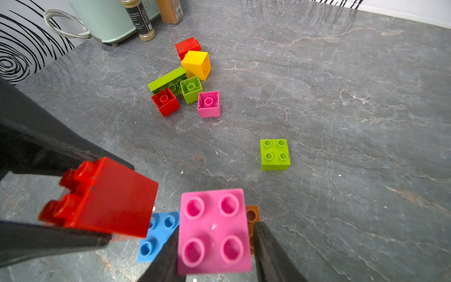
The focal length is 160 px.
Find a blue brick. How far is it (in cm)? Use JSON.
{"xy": [165, 221], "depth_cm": 12.2}
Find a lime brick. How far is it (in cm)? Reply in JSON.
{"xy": [191, 87], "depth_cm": 26.4}
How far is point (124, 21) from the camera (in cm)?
35.4
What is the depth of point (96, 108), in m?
0.295
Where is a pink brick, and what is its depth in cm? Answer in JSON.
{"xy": [213, 234], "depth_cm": 7.0}
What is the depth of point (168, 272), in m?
0.063
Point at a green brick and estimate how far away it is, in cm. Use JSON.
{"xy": [273, 147], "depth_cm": 19.2}
